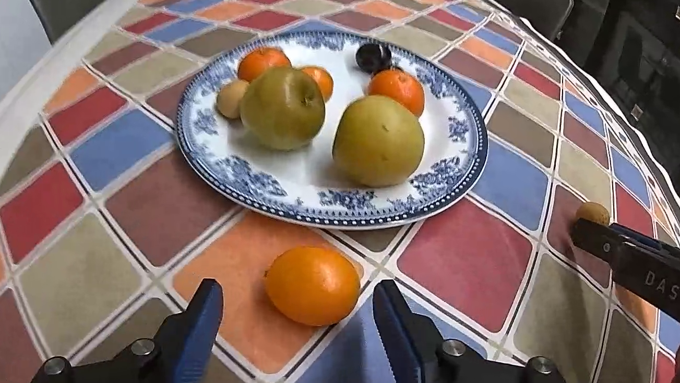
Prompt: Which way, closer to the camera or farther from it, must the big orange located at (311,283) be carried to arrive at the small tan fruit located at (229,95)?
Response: farther

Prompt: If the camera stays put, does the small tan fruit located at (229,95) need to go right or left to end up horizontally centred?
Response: right

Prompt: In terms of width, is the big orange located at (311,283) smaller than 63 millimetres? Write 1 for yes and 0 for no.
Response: 1

